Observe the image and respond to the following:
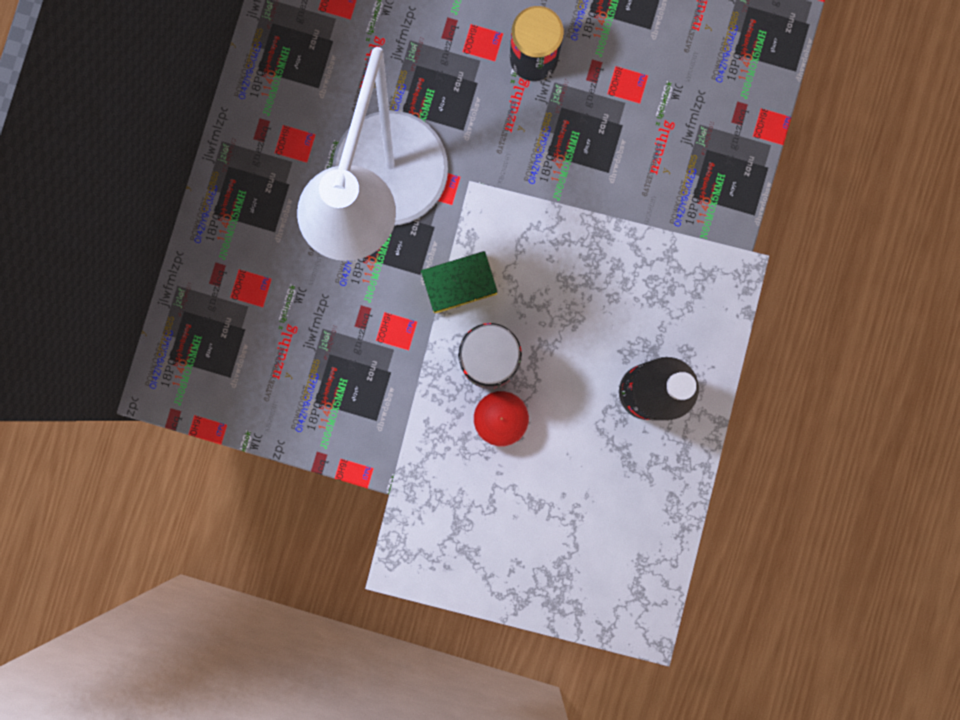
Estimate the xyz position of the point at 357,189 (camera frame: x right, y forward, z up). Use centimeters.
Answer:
(-12.4, 125.4, 17.2)

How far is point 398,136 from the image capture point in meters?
1.67

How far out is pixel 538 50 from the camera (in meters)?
1.57

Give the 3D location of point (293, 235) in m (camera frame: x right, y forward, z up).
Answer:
(-0.253, 1.682, 0.169)

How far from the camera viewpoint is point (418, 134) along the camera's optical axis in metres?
1.67

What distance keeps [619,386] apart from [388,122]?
0.47 meters

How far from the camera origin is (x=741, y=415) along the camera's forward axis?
8.226 feet

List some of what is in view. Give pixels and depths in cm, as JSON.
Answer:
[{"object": "sponge", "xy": [459, 282], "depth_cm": 164.6}, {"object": "can", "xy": [535, 43], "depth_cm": 157.0}]

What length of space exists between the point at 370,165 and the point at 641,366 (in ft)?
1.51

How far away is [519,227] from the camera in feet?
5.51

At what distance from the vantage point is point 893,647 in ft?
8.15

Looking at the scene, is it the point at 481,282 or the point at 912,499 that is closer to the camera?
the point at 481,282

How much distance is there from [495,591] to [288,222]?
1.868 feet

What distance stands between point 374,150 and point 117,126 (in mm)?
400

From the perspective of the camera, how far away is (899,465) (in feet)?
8.21

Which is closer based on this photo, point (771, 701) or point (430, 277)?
point (430, 277)

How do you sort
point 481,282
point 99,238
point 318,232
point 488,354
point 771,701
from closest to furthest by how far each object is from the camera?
point 318,232 → point 99,238 → point 488,354 → point 481,282 → point 771,701

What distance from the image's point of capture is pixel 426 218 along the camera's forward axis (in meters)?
1.68
